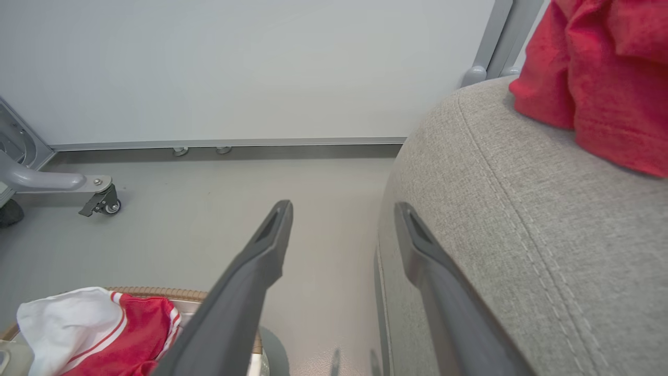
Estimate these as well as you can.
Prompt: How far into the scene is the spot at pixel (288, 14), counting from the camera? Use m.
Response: 0.41 metres

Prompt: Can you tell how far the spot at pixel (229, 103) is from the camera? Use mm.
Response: 523 millimetres

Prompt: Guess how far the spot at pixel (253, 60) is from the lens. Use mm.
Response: 462 millimetres

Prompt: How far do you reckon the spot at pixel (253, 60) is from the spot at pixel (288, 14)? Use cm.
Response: 10 centimetres

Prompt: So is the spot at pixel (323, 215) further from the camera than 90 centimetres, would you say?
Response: no

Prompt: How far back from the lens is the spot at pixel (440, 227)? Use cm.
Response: 18 centimetres

